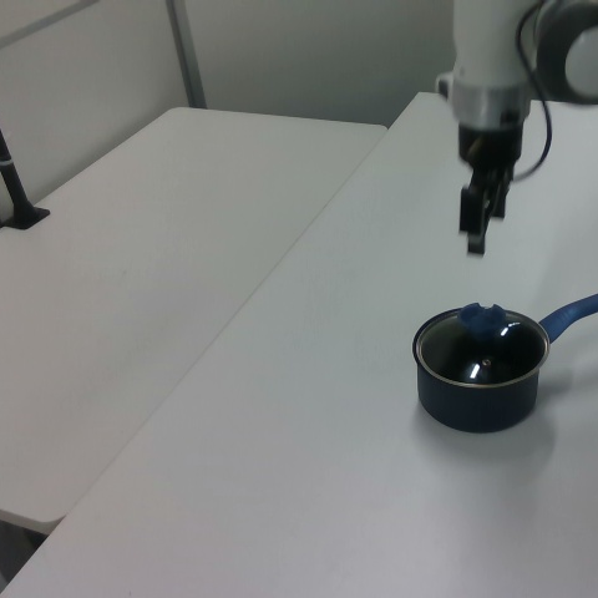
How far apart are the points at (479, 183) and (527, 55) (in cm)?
15.2
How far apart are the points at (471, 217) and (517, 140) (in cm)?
10.1
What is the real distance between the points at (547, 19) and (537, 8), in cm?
4.1
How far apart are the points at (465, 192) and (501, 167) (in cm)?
5.1
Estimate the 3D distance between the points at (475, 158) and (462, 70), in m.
0.10
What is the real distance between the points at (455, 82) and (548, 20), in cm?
13.2
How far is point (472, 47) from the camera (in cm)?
78.7
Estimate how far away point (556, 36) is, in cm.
70.2
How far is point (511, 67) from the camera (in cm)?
79.5
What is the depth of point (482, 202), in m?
0.86
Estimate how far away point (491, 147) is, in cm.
85.3
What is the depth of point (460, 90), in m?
0.83
